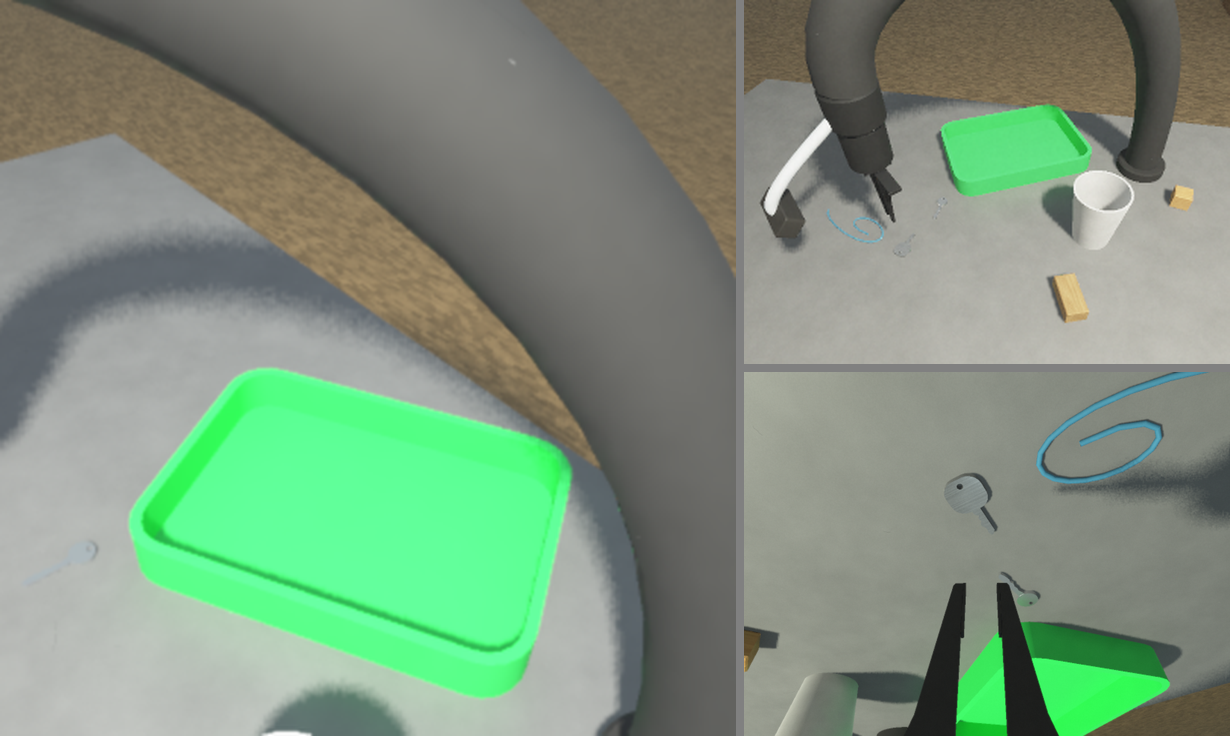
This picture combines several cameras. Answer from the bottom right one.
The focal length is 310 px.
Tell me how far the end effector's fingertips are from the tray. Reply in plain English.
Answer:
I estimate 12.7 in.
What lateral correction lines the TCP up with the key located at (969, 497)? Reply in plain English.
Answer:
0.3 in to the left, approximately.
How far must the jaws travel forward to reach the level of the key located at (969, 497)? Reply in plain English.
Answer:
Still 2.9 in.
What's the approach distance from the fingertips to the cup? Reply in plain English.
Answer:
1.4 in in the pointing direction.
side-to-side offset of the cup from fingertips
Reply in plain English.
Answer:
My estimate is 6.6 in to the left.
